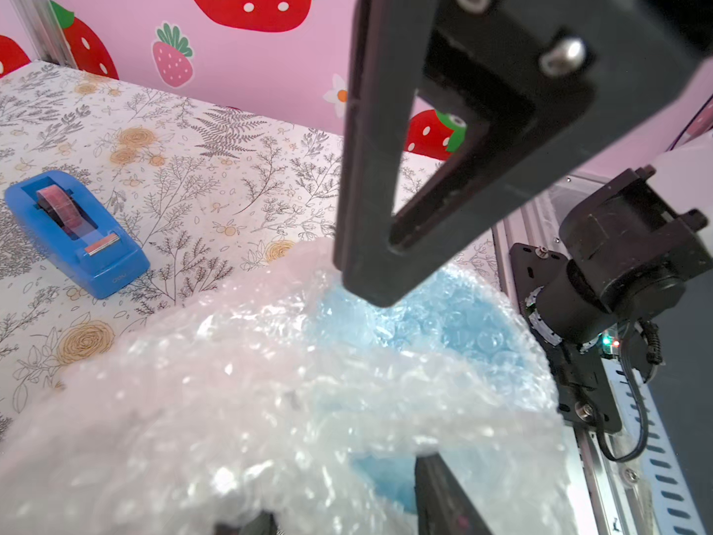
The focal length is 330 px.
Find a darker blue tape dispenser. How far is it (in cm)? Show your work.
Pixel: (69, 225)
Opposite edges: (27, 179), (124, 286)
Apparent size = sqrt((124 - 27)^2 + (286 - 179)^2) = 144 px
Actual size: about 12.5 cm
Distance = focal length * actual size / apparent size = 330 * 12.5 / 144 = 28.6 cm
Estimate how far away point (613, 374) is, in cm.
31.6
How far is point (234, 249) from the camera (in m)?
0.347
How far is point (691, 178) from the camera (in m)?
0.217
